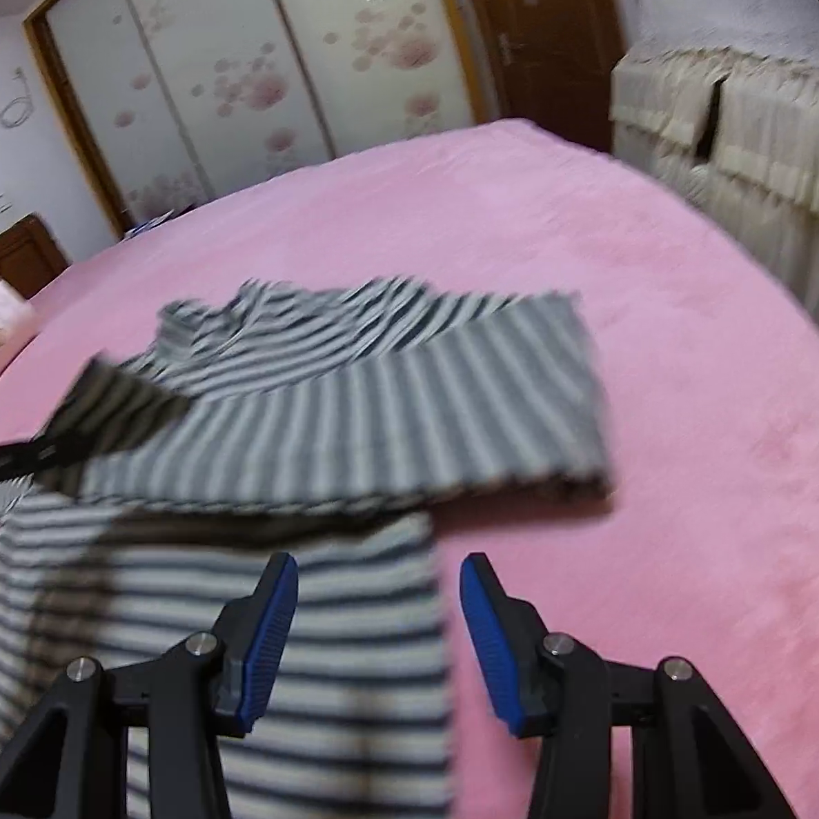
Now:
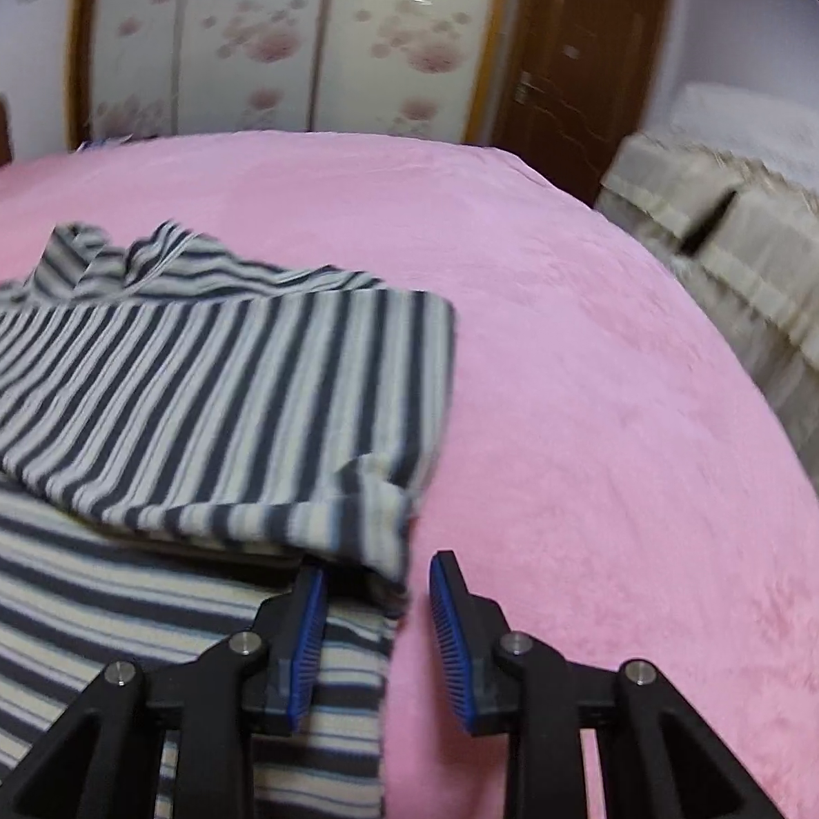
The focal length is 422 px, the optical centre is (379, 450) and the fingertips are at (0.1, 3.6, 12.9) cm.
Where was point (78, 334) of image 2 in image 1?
[210, 376]
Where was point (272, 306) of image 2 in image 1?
[343, 318]
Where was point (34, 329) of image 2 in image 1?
[173, 383]
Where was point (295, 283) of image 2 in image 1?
[352, 299]
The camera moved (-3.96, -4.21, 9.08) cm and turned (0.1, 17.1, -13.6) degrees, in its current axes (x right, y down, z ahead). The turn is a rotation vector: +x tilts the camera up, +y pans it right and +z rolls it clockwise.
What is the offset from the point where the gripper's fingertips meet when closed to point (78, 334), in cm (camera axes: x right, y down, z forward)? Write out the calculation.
Same point in image 1: (210, 376)
Lens distortion: too large to triangulate
Estimated depth ≈ 19.9 cm
Right of the camera ≈ -18.2 cm
Down from the camera ≈ -7.0 cm
Offset = (right, down, depth) - fingertips = (-18.2, -7.0, 19.9) - (0.1, 3.6, 12.9) = (-18.3, -10.6, 7.0) cm
Between the fingers? no
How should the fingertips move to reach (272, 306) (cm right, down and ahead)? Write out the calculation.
Same point in image 1: (343, 318)
Lens distortion: too large to triangulate
Estimated depth ≈ 22.2 cm
Right of the camera ≈ -6.0 cm
Down from the camera ≈ -8.1 cm
Offset = (right, down, depth) - fingertips = (-6.0, -8.1, 22.2) - (0.1, 3.6, 12.9) = (-6.1, -11.7, 9.3) cm
Between the fingers? no
